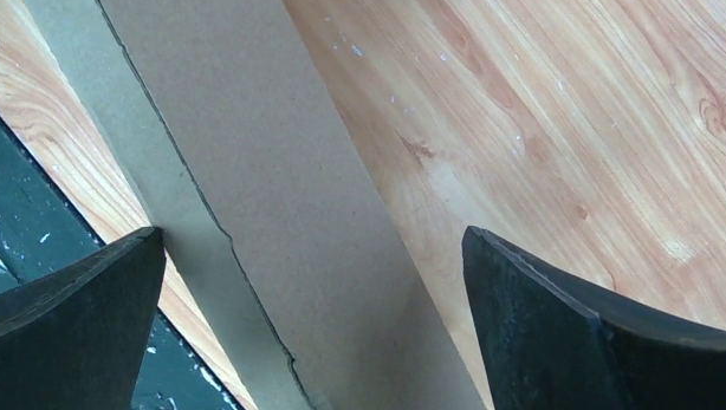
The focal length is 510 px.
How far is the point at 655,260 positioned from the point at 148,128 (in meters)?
0.335

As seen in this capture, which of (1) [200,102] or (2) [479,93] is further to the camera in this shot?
(2) [479,93]

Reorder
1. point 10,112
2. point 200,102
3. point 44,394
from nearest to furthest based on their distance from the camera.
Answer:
1. point 44,394
2. point 200,102
3. point 10,112

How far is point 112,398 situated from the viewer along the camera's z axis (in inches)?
4.35

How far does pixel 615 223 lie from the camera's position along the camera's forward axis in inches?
13.42

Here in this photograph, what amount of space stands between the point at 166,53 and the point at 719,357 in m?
0.115

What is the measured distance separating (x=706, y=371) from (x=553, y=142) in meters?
0.287

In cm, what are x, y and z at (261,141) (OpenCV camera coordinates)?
(-2.6, -1.6, 12.7)

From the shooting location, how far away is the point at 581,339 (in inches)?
3.43

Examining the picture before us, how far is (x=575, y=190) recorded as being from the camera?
0.336 meters

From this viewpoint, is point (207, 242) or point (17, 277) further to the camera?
point (17, 277)

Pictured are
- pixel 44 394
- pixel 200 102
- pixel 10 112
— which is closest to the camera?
pixel 44 394

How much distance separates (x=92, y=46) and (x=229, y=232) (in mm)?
56

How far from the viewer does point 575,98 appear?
326mm

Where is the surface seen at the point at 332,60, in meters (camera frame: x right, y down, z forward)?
(-0.020, -0.091, 0.316)

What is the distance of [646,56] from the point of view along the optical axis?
323 millimetres

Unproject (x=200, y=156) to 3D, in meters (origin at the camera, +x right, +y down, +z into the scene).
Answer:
(-0.039, -0.012, 0.118)

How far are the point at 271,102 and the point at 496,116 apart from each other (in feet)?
0.740

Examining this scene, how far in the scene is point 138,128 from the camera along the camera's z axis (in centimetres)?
11.9

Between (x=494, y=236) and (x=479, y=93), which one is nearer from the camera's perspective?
(x=494, y=236)

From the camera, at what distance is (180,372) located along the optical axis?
1.133 feet

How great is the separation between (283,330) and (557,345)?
0.062 metres

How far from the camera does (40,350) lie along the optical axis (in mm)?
81
